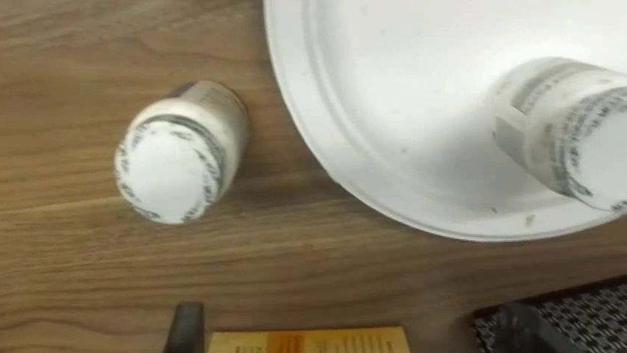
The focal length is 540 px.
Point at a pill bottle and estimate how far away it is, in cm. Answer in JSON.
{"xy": [183, 152], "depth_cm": 19.7}
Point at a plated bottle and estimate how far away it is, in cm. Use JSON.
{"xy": [580, 133], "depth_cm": 18.1}
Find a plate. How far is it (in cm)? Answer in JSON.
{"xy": [402, 21], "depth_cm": 24.6}
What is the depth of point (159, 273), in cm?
31.6
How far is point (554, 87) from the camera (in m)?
0.204
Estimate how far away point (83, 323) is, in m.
0.337
